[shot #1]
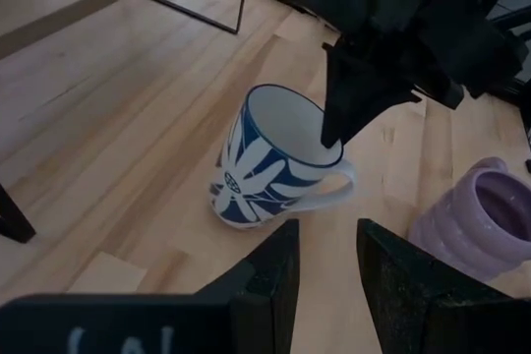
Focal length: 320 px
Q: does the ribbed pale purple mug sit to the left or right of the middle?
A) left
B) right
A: B) right
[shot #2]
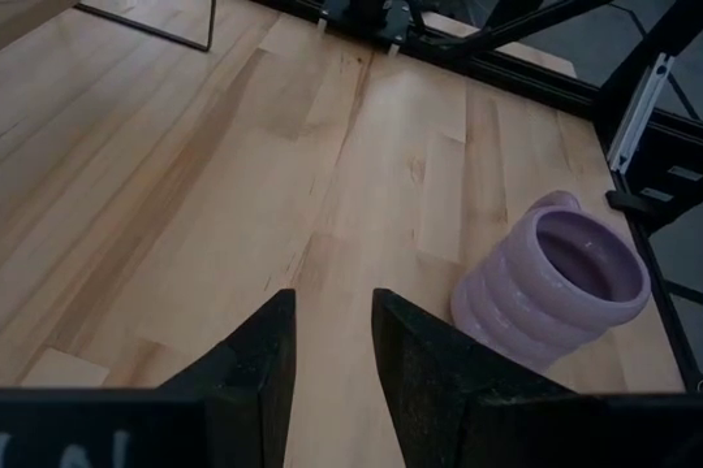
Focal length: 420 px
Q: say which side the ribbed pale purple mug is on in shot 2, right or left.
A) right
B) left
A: A) right
